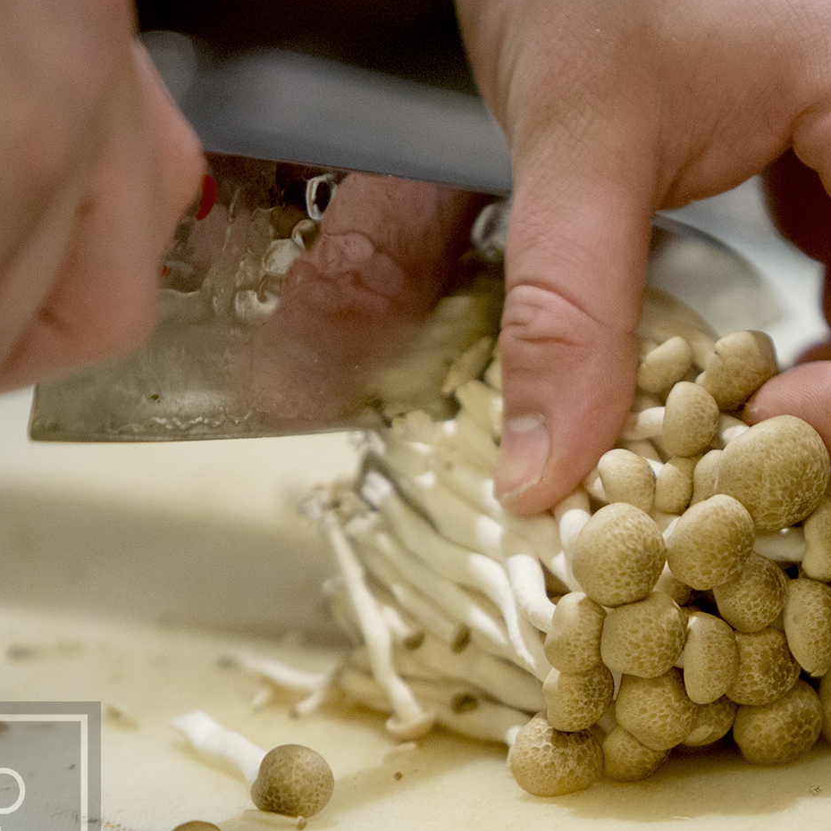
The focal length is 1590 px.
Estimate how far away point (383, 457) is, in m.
0.325
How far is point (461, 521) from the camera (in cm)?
30.6
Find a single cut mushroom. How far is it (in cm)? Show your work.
Position in the image: (264, 768)
Opposite edges: (172, 718), (327, 801)
Span in the image = √((327 − 172)² + (801 − 718)²) = 176 px
Actual span ≈ 3.0 cm
Distance from the camera = focal length × actual span ÷ span in the image = 1590 × 3.0 ÷ 176 = 27.1 cm
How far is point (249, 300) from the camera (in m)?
0.290
